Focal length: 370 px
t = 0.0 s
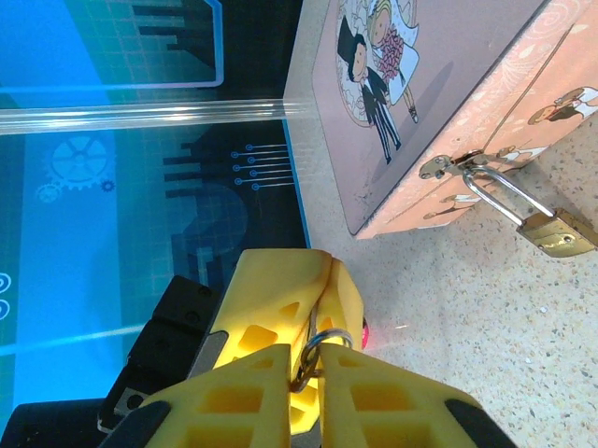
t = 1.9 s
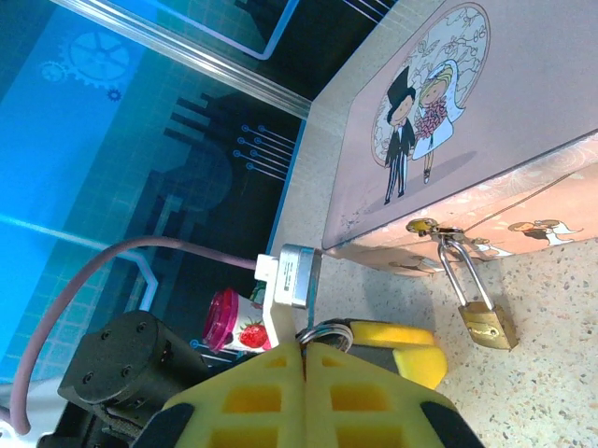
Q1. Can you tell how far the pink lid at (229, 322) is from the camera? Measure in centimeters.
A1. 50 cm

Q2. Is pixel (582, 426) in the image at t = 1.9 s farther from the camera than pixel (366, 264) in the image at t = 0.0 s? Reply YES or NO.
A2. NO

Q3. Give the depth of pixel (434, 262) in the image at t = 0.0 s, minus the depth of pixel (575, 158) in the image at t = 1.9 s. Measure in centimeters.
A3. 19 cm

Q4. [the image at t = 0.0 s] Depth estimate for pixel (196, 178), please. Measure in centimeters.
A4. 87 cm

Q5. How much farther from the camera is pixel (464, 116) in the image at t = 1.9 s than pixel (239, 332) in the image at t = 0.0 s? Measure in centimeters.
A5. 9 cm

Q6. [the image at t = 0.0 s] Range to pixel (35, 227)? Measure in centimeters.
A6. 77 cm

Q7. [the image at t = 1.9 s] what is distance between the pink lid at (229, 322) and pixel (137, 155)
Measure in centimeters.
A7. 49 cm

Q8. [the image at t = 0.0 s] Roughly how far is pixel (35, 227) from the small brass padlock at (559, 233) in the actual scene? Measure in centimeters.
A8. 91 cm

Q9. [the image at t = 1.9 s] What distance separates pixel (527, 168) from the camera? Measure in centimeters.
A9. 15 cm

